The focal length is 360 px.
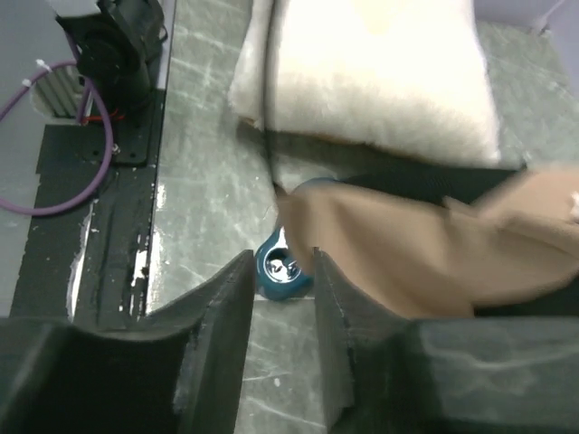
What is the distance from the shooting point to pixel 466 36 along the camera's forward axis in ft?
1.58

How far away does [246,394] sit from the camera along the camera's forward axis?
0.35 m

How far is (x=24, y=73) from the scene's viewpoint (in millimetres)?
430

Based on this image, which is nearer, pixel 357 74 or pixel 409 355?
pixel 409 355

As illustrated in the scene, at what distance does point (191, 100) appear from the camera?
1.541 feet

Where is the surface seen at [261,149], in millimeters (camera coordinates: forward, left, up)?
(463, 46, 85)

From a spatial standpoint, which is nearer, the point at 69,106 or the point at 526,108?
the point at 69,106

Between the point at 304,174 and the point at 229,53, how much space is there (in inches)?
8.51

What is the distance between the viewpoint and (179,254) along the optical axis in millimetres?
391

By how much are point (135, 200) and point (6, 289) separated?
0.478 ft

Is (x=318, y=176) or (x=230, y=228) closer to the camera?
(x=230, y=228)

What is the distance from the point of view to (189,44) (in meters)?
0.51

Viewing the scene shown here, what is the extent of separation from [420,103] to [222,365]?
39.4 centimetres

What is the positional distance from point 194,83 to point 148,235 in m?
0.22

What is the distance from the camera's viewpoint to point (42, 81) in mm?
427

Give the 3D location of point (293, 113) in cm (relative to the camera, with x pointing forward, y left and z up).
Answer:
(39.3, 0.3, 11.2)

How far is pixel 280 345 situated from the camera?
1.236 ft
